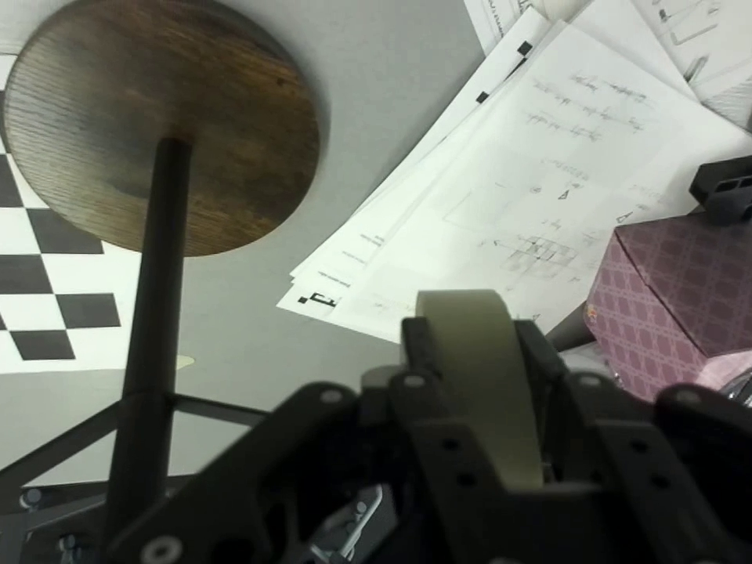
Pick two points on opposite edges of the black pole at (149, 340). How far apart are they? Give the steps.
Actual span ≈ 1.8 cm
Edge pixels: (131, 338), (176, 344)
Apparent span = √((176 - 131)² + (344 - 338)²) = 45 px
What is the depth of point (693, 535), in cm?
7.5
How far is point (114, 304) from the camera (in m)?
0.434
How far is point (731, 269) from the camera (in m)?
0.410
